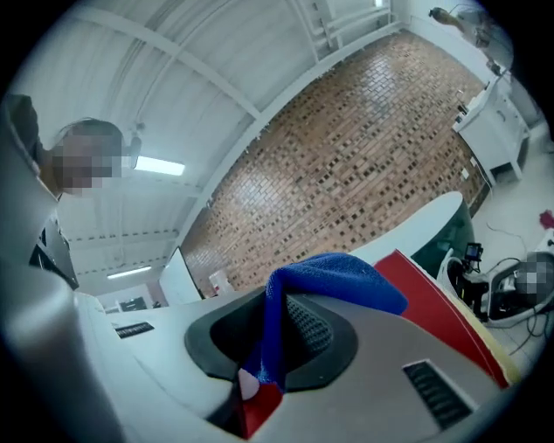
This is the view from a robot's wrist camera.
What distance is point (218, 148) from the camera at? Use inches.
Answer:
81.2 in.
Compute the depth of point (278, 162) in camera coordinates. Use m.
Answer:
1.621 m.
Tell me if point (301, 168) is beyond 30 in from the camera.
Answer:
Yes.
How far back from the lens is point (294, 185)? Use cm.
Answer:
153.6 cm.
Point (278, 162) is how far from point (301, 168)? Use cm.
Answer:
32.1 cm.
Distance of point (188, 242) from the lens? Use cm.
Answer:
273.1 cm.
